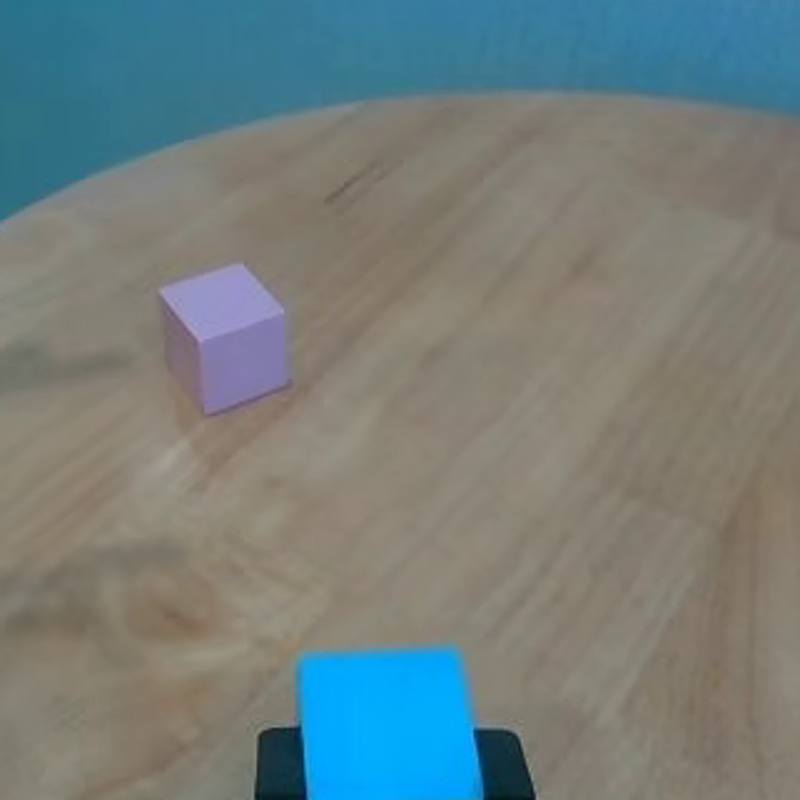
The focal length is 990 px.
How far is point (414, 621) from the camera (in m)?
0.260
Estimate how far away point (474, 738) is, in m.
0.168
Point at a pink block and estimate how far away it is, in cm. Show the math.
Pixel: (220, 317)
Edge pixels: (206, 275), (246, 401)
Apparent span = sqrt((246 - 206)^2 + (401 - 275)^2) = 132 px
True span: about 4.1 cm
Distance from the camera = focal length * true span / apparent span = 990 * 4.1 / 132 = 30.7 cm
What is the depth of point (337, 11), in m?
0.706
